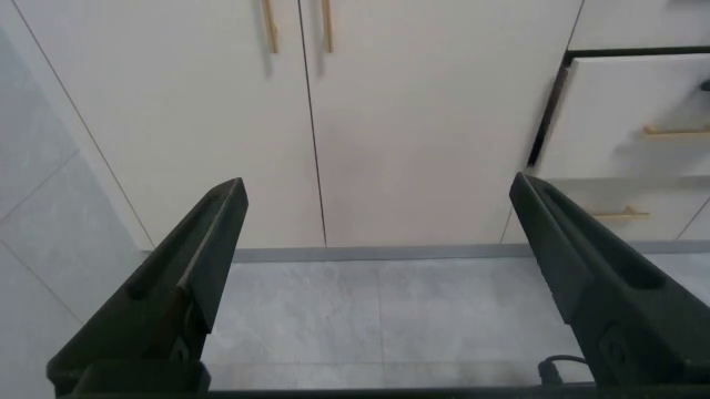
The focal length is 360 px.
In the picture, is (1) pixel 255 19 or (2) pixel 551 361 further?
(2) pixel 551 361

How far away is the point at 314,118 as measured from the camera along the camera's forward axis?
2.103ft

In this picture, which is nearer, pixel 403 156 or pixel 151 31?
pixel 151 31

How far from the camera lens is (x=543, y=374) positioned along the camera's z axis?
70.7cm

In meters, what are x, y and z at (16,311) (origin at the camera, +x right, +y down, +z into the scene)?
(-0.512, 0.165, 0.536)

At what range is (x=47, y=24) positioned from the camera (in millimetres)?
528

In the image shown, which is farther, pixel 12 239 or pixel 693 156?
pixel 693 156

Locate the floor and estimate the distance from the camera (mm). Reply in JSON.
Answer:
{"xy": [366, 321], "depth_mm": 831}

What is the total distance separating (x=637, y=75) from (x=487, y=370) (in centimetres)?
61.8

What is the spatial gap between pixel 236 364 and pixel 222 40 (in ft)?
2.058

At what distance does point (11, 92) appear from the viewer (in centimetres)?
53.9

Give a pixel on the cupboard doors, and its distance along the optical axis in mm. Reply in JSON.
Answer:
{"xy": [366, 100], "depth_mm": 621}

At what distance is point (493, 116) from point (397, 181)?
0.217 m

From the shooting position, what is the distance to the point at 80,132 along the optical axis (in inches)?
25.32

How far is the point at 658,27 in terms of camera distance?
554 millimetres

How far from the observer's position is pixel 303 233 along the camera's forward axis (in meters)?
0.834

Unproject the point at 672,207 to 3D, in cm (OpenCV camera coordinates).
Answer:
(74.8, 1.0, 82.3)

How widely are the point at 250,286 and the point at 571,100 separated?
0.813 meters

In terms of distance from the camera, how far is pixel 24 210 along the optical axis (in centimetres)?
55.9
